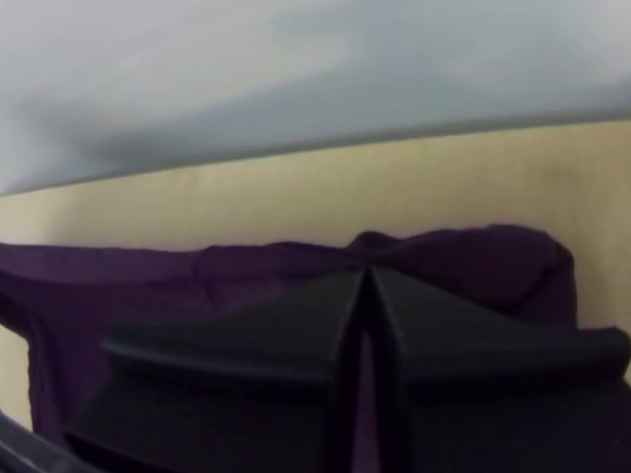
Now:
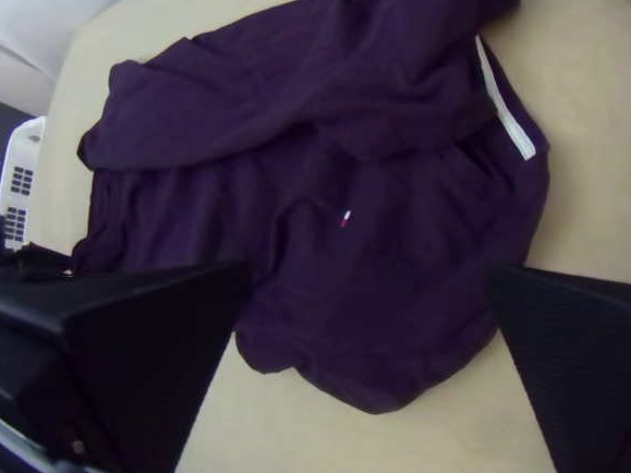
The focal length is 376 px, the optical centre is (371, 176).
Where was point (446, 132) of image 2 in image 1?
out of view
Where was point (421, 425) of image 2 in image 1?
out of view
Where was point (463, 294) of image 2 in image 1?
out of view
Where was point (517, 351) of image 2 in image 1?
on the gripper
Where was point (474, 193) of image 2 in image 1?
out of view
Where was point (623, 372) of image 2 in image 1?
on the gripper
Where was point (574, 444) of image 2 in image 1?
on the gripper
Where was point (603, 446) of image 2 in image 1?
on the gripper
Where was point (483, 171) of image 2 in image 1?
out of view
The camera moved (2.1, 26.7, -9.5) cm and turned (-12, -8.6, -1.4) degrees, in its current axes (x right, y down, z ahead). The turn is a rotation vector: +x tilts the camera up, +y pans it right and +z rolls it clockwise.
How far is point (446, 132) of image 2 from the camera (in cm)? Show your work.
In image 1: out of view, so can't triangulate
Depth ≈ 23.3 cm
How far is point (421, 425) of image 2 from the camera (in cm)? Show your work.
In image 1: out of view, so can't triangulate
Depth ≈ 21.8 cm
